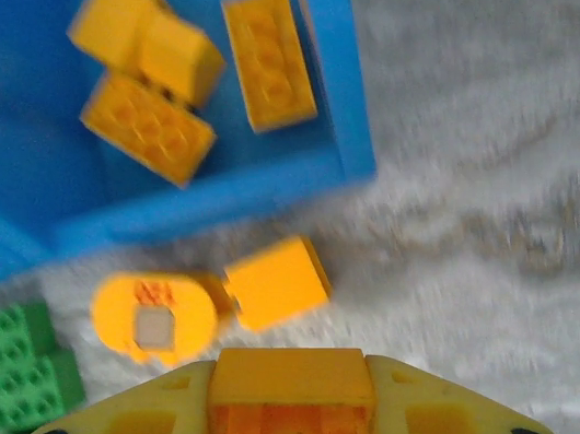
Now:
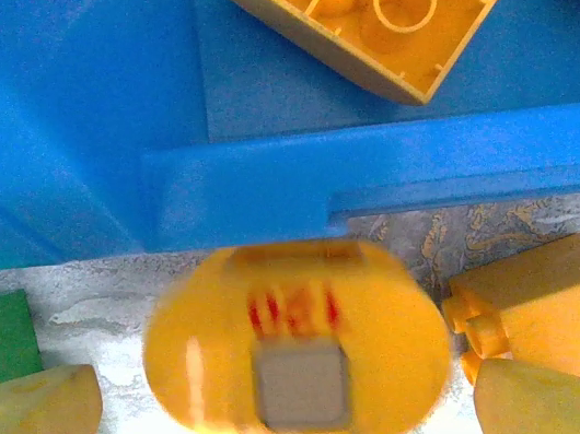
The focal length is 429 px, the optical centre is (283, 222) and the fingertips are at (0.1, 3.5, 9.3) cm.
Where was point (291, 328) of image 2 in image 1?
[153, 301]
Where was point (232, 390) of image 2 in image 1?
[126, 329]
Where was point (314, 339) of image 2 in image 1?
[161, 306]
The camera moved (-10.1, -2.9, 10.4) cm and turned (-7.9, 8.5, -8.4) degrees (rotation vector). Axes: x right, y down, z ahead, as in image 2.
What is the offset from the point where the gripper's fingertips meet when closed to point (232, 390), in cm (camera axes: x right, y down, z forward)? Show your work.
In image 1: (126, 329)
Lens distortion: small
Corrected for the turn = (126, 329) rotated by (7.9, -8.5, 8.4) degrees = (43, 243)
Shift in x = 43 - 232 = -189 px
Pixels from centre = 43 - 283 = -240 px
Depth = (focal length × move right - pixels from centre × move ahead) / shift = (429 × (-10.1) - (-240) × 10.4) / (-189) = (-4332.9 - (-2496)) / (-189) = -1836.9 / (-189) = 9.7 cm
Right of the camera = (x - centre x) × depth / focal length = (232 - 283) × 9.7 / 429 = -1.2 cm
Down from the camera = (y - centre y) × depth / focal length = (390 - 222) × 9.7 / 429 = 3.8 cm
From the fingertips = (right, down, depth) - fingertips = (-1.2, 3.8, 9.7) - (0.1, 3.5, 9.3) = (-1.3, 0.3, 0.4) cm
If I closed now, would that point be between the fingertips? yes
